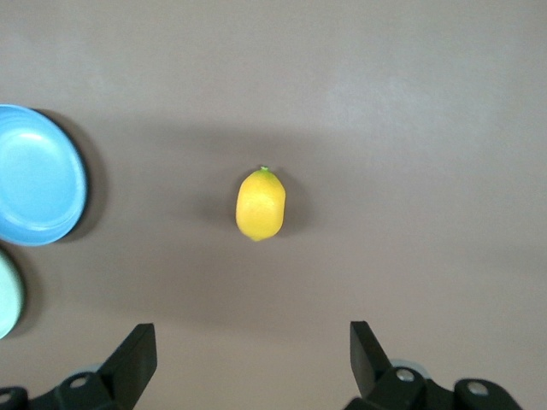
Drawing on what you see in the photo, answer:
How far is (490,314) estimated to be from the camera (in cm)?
44.3

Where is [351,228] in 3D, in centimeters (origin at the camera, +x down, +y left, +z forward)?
(2.9, -10.1, 44.1)

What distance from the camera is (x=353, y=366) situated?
0.146 metres

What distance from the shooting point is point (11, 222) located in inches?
19.48

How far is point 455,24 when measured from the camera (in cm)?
36.8

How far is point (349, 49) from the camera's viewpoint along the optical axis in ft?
1.275

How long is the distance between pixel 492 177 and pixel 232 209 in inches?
13.06

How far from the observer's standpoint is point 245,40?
0.402m

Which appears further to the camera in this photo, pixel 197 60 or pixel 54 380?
pixel 54 380

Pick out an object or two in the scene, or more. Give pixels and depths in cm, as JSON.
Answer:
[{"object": "blue plate", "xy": [34, 174], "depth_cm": 47.6}]

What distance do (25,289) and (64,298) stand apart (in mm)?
69

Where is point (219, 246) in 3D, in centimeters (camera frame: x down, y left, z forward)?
(5.7, 8.1, 47.3)

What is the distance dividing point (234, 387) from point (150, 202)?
32.3 centimetres

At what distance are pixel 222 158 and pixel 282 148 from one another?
81mm

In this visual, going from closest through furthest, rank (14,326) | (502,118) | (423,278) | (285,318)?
(502,118), (423,278), (285,318), (14,326)

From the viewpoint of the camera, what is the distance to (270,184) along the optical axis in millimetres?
393

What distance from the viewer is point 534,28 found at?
359mm
